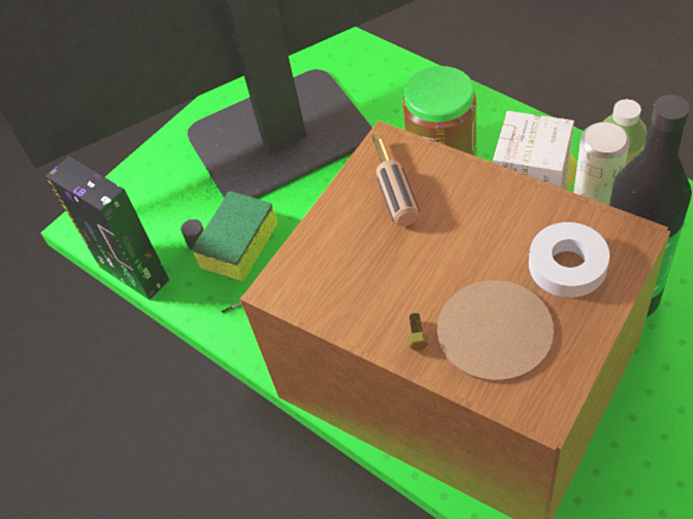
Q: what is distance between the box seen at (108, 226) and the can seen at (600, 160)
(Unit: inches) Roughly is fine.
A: 21
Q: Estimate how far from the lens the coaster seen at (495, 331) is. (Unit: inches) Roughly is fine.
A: 32
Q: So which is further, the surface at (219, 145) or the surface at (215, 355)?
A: surface at (219, 145)
